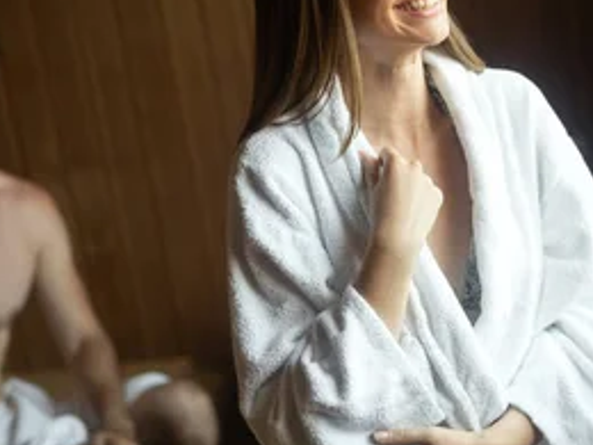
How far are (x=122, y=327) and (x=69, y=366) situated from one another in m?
0.45

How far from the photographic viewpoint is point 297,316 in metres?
1.15

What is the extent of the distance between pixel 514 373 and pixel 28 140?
1538 mm

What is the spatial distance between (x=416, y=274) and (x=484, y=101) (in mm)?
186

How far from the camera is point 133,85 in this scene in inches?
97.8

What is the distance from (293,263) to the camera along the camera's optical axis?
114 centimetres

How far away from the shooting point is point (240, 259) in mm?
1158

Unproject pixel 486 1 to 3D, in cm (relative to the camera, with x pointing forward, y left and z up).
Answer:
(229, -33, 38)

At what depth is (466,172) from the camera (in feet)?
3.97

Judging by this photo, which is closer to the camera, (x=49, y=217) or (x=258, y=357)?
(x=258, y=357)

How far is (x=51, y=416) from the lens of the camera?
2.12m

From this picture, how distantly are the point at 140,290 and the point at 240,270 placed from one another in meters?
1.43

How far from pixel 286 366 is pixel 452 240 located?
19cm

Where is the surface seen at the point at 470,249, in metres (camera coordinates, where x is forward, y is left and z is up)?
(1.19, -0.16, -0.02)

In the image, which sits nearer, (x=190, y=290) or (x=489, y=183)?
(x=489, y=183)

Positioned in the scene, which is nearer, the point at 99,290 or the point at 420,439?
the point at 420,439

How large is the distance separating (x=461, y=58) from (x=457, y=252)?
186 millimetres

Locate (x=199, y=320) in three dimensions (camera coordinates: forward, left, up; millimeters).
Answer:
(2559, 184, -187)

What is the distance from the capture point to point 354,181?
1.15m

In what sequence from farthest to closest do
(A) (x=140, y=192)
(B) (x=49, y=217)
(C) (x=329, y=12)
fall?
(A) (x=140, y=192), (B) (x=49, y=217), (C) (x=329, y=12)

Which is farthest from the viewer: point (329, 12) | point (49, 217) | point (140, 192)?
point (140, 192)

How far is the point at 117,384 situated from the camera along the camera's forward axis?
211cm

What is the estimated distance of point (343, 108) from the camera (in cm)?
115
